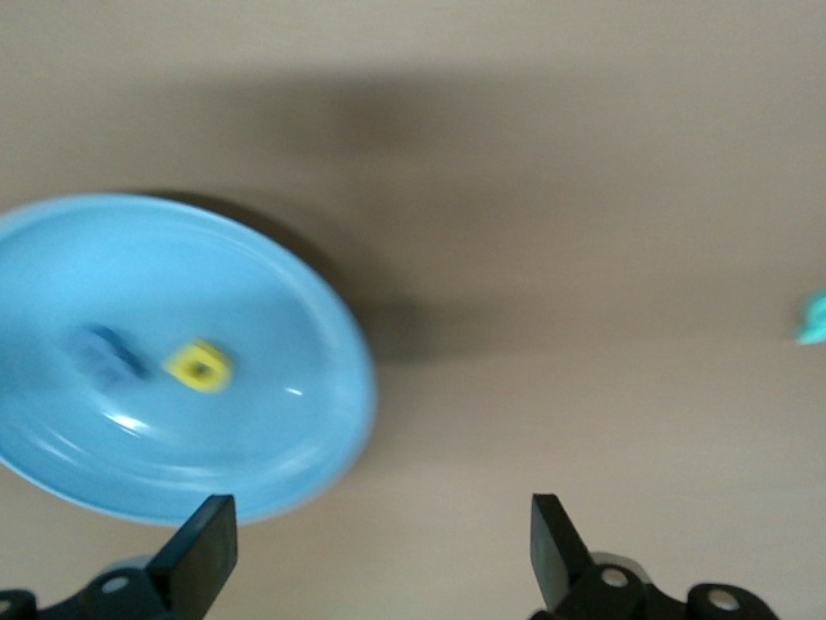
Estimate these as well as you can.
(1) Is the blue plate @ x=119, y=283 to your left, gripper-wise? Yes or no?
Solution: yes
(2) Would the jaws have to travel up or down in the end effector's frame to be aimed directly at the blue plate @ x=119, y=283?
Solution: up
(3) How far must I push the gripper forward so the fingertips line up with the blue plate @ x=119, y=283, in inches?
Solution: ~3.1in
